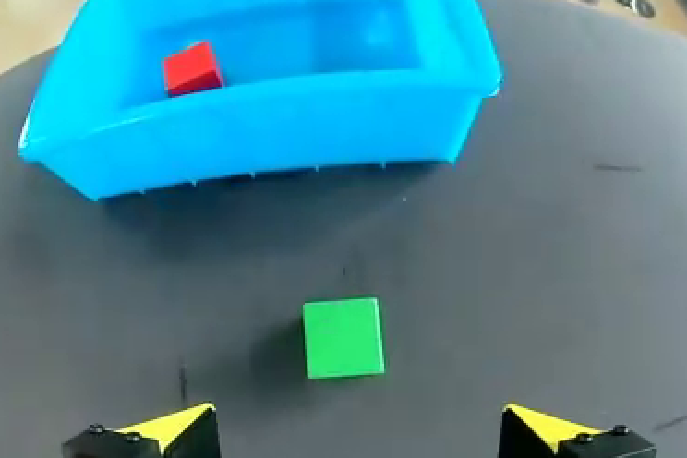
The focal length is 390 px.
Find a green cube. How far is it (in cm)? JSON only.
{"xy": [342, 327], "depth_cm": 15.2}
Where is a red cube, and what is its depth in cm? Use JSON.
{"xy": [191, 69], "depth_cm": 18.0}
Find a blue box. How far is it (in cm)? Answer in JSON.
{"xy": [342, 23], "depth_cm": 22.7}
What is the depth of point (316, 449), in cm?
16.5
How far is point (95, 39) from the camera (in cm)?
16.5
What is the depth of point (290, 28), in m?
0.23
